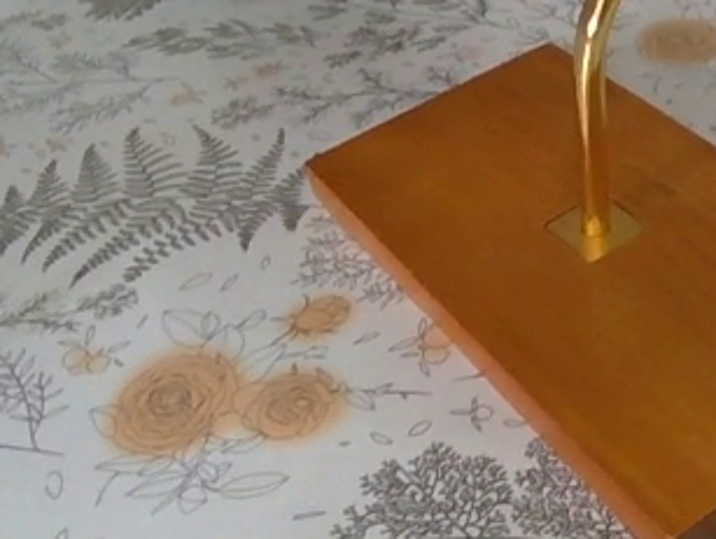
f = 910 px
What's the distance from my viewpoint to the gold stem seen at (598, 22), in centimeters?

25.2 centimeters or so.

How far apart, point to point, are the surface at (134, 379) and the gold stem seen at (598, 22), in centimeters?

My estimate is 19.3 centimeters.

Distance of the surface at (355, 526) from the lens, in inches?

Estimated at 10.3 inches.

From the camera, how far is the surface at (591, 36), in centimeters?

Close to 25.4 centimeters.

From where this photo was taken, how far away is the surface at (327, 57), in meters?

Approximately 0.456 meters.

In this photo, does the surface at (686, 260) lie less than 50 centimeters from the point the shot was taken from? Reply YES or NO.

YES

